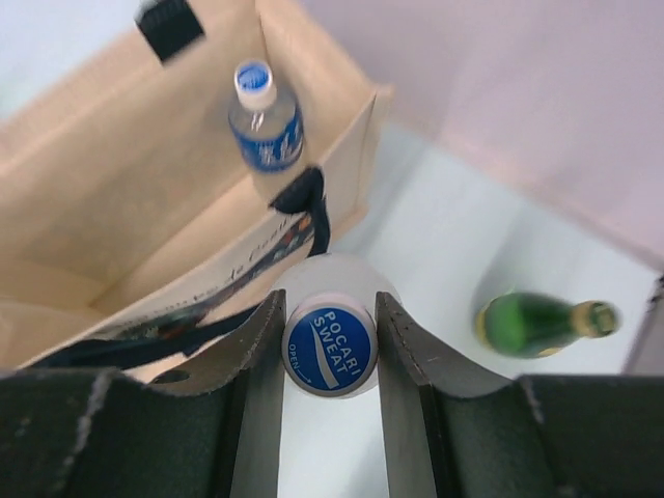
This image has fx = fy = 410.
Has the bag at (x=135, y=197) got more than 10 in of space between it and the camera?
Yep

Has pixel (x=435, y=382) got more than 6 in of space between it and the camera?
Nope

Has the inner bottle at (x=265, y=122) got more than 20 in of space between it and the camera?
Nope

Has pixel (x=10, y=254) got more than 25 in of space between it and the camera?
Nope

